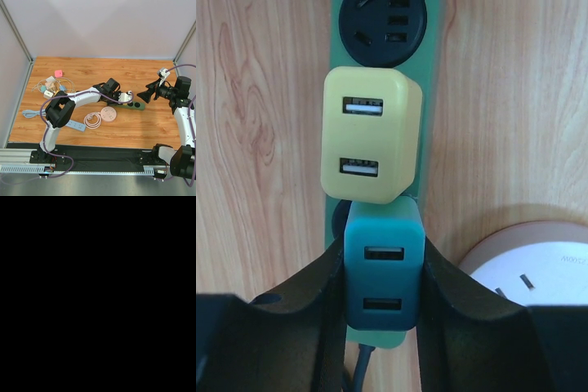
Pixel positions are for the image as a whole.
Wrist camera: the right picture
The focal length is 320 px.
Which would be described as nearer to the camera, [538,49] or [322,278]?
[322,278]

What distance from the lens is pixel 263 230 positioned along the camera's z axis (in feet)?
0.664

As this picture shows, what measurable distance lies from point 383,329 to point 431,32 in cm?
11.8

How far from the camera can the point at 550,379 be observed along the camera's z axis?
37mm

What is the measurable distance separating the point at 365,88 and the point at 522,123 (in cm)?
9.2

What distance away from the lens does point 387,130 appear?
0.312 ft

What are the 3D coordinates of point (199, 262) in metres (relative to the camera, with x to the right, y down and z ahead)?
(-0.137, 0.047, 0.222)

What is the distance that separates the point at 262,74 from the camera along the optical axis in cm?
17.9

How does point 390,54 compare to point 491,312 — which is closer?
point 491,312

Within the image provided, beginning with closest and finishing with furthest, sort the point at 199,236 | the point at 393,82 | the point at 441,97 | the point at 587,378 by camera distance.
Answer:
1. the point at 587,378
2. the point at 393,82
3. the point at 441,97
4. the point at 199,236

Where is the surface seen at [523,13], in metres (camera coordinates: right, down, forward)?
(0.059, -0.081, 0.142)

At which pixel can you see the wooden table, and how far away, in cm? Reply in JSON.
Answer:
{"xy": [218, 163], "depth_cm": 19.9}

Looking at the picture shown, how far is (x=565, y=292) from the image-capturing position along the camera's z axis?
5.38 inches

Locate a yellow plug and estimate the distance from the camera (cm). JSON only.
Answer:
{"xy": [371, 135], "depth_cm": 9.6}

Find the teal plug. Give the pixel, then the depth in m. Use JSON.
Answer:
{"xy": [382, 273], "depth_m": 0.104}

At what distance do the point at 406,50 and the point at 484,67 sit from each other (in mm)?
42

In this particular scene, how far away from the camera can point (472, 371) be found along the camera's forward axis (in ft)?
0.195

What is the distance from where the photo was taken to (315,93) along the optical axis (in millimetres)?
174

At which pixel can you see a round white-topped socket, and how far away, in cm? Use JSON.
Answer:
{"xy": [560, 261], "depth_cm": 13.4}

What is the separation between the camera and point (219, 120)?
192mm

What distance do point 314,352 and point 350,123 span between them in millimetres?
63
